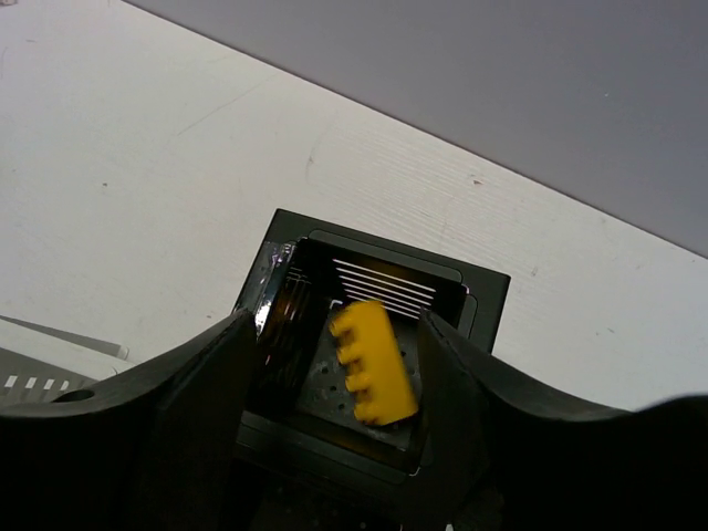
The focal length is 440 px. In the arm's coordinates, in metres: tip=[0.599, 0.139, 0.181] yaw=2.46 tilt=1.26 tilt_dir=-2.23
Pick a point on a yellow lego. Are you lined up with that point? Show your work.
Yellow lego: pixel (376, 365)
Going straight down, the gripper lands at: (351, 359)
Error right in the image: about 0.013 m
Error up in the image: about -0.003 m
Image right, in the arm's axes = (cos(yaw), sin(yaw)) = (cos(2.46), sin(2.46)) = (-0.777, 0.630)
Image up, in the arm's axes = (-sin(yaw), cos(yaw)) = (-0.630, -0.777)
Move = error right * image right + error up * image up = 0.013 * (-0.777, 0.630) + (-0.003) * (-0.630, -0.777) = (-0.008, 0.011) m
Target = tip + move = (0.599, 0.139) + (-0.008, 0.011) = (0.591, 0.150) m
Length of the move = sqrt((-0.008)^2 + 0.011^2) = 0.014 m
Lined up (within 0.02 m)? 0.014 < 0.02, so yes
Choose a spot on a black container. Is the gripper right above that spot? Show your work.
Black container: pixel (293, 254)
Going straight down, the gripper lands at: (351, 359)
Error right in the image: about -0.022 m
Error up in the image: about 0.037 m
Image right, in the arm's axes = (cos(yaw), sin(yaw)) = (cos(2.46), sin(2.46)) = (-0.777, 0.630)
Image up, in the arm's axes = (-sin(yaw), cos(yaw)) = (-0.630, -0.777)
Move = error right * image right + error up * image up = -0.022 * (-0.777, 0.630) + 0.037 * (-0.630, -0.777) = (-0.006, -0.043) m
Target = tip + move = (0.599, 0.139) + (-0.006, -0.043) = (0.593, 0.096) m
Length of the move = sqrt((-0.006)^2 + (-0.043)^2) = 0.043 m
Lined up (within 0.02 m)? 0.043 >= 0.02, so no
